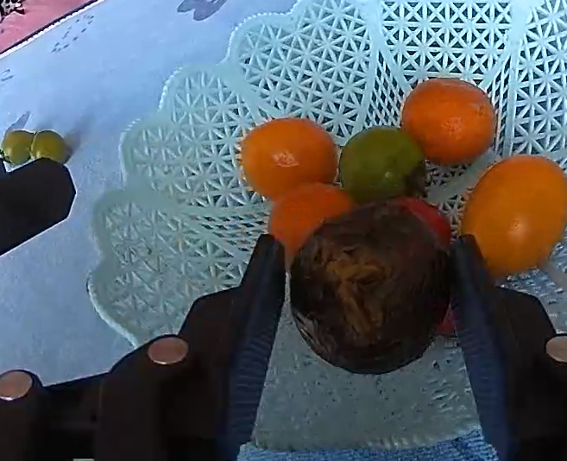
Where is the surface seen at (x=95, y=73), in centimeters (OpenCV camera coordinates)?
(-17.6, -13.5, 45.1)

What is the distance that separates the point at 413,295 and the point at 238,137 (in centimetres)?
16.3

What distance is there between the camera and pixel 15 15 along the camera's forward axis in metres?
1.26

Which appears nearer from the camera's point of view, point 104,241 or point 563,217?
point 563,217

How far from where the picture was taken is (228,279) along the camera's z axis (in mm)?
217

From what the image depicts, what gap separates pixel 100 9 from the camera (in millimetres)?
573

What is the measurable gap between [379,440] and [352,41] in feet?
0.65

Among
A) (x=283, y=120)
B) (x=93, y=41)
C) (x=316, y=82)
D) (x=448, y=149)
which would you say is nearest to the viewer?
(x=448, y=149)

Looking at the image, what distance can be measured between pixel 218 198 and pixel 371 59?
10.1 cm

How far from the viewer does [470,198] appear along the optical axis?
6.90 inches

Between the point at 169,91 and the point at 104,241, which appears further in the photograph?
the point at 169,91

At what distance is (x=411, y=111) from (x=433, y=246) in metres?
0.10

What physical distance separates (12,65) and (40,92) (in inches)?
5.76

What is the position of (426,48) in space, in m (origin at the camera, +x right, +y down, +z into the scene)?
(0.069, -0.087, 0.238)

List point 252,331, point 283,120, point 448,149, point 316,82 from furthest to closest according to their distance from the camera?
point 316,82
point 283,120
point 448,149
point 252,331

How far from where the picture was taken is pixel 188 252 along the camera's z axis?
221 millimetres

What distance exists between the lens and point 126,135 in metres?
0.23

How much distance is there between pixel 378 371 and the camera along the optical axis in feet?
0.38

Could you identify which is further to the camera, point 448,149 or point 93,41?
point 93,41

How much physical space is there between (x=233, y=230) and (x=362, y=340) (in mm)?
135

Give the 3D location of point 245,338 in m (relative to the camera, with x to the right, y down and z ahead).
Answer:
(-0.007, 0.019, 0.092)

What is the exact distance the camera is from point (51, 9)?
1364 millimetres

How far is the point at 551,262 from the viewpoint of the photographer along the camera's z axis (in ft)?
0.54
